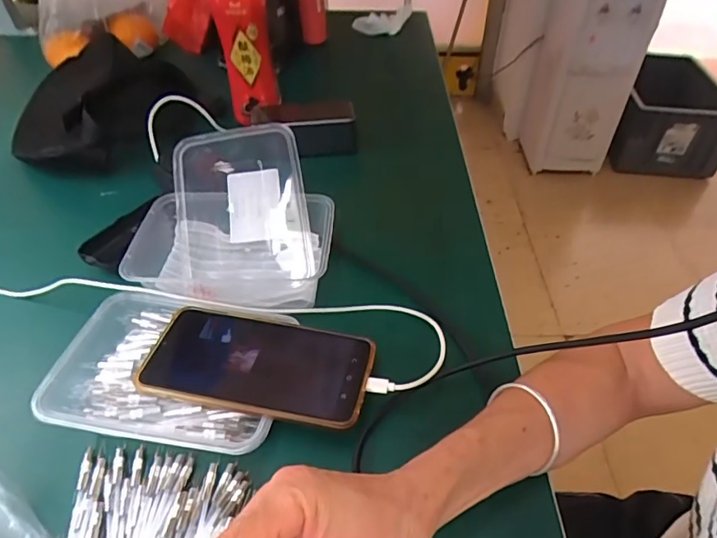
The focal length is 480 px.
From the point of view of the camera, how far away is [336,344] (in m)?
0.381

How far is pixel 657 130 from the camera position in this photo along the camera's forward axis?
5.739 feet

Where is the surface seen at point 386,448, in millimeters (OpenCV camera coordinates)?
(23, 140, 375)

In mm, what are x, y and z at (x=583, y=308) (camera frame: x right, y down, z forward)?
(689, 119, 1411)

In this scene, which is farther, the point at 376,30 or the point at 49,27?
the point at 376,30

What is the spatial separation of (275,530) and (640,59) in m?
1.846

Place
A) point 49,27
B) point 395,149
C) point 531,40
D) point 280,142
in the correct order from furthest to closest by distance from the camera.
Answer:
point 531,40 → point 49,27 → point 395,149 → point 280,142

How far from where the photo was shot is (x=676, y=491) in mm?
477

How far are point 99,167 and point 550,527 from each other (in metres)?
0.616

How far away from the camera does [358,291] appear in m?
0.466

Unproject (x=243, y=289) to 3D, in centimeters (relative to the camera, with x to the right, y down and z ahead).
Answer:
(-10.7, 1.9, 46.8)

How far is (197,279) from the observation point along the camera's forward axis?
48.4cm

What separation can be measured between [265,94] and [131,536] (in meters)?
0.557

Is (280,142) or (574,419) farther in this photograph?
(280,142)

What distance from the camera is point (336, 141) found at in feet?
2.153

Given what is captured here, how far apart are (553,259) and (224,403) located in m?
1.444

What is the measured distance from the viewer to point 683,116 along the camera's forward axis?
174.1 cm

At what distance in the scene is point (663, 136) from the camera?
1.773 meters

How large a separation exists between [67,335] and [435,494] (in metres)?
0.373

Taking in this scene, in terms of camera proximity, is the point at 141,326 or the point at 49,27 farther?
the point at 49,27

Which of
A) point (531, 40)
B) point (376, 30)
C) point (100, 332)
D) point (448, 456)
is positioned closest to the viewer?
point (448, 456)

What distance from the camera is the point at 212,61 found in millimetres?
948

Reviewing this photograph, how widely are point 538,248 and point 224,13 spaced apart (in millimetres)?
1277
